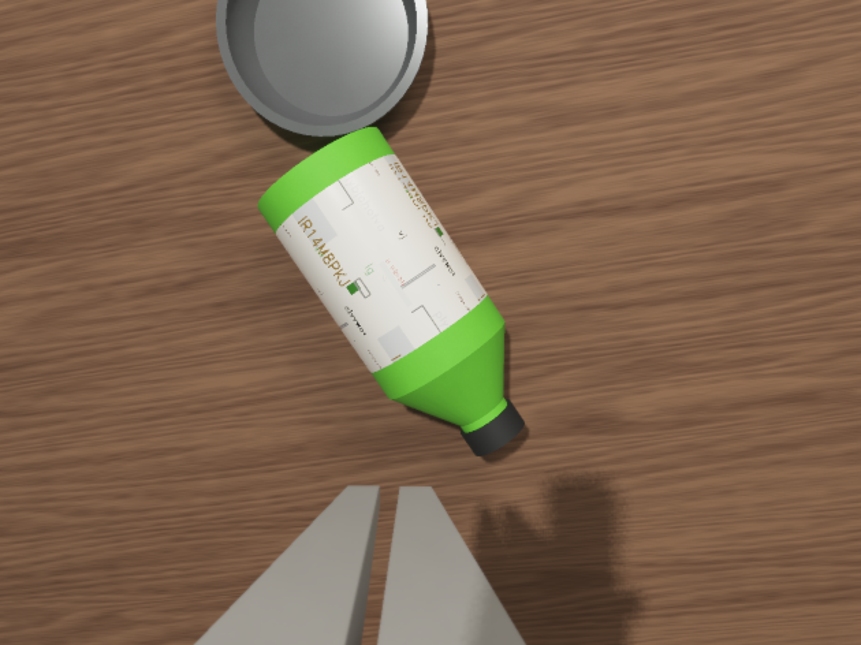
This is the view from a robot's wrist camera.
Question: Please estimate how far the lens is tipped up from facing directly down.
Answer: 12 deg

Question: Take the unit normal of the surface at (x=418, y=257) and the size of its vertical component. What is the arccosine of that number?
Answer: 37 deg

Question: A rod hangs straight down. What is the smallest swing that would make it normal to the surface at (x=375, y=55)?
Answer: 0 deg

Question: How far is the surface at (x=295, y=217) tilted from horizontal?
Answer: 25 deg

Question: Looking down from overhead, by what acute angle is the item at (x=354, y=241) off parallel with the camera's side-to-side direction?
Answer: 56 deg

